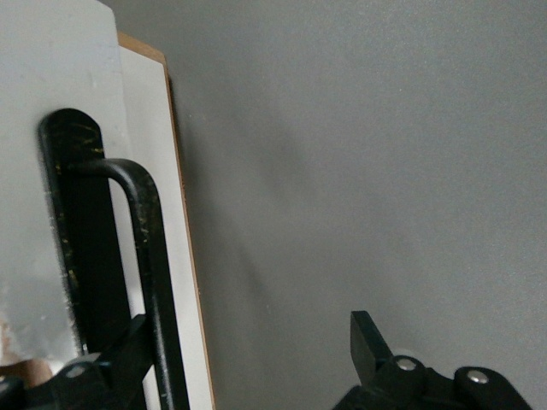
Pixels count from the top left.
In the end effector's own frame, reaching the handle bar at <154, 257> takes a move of 38 millimetres to the left, 46 millimetres up and 30 millimetres back.
